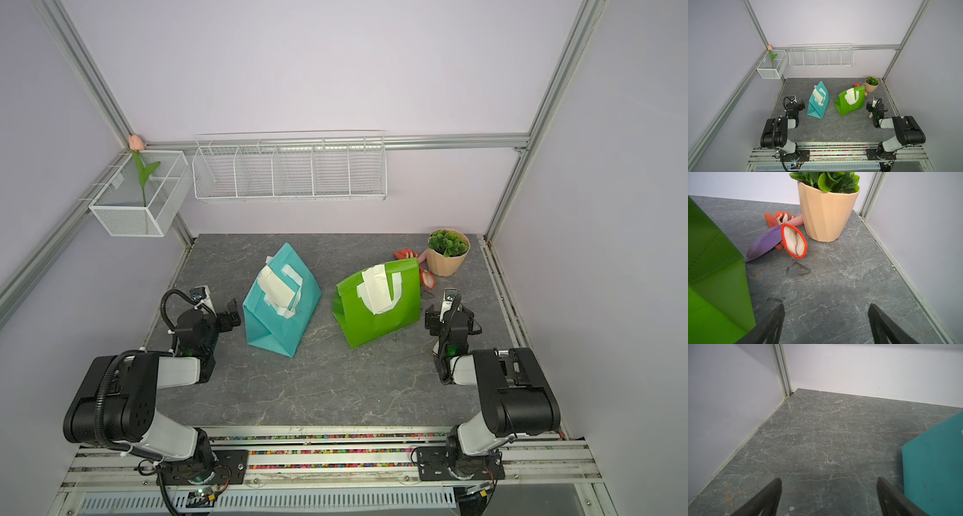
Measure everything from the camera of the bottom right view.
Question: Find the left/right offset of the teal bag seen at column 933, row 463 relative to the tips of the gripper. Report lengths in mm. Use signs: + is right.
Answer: 149

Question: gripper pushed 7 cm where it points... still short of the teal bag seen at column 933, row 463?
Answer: no

